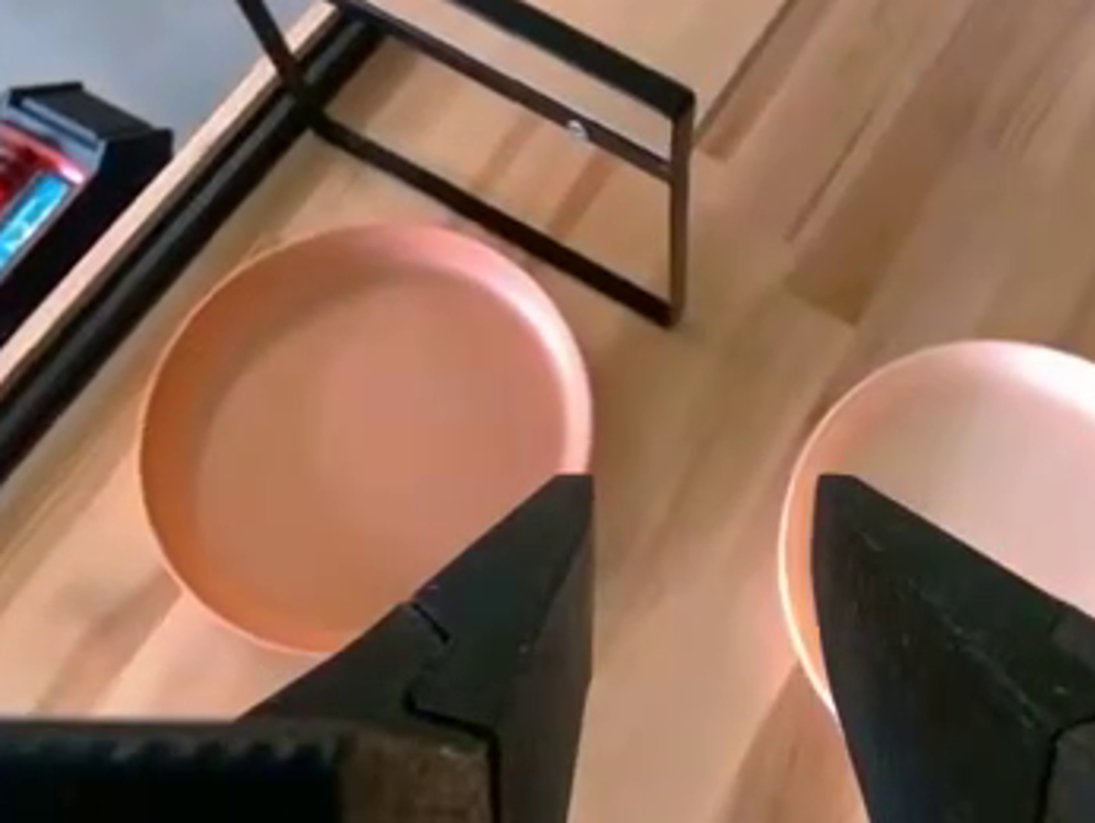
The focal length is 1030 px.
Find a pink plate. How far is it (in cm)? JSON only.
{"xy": [368, 403], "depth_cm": 44.3}
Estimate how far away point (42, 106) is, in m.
1.042
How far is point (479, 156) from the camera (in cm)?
49.3
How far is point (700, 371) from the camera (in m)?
0.449
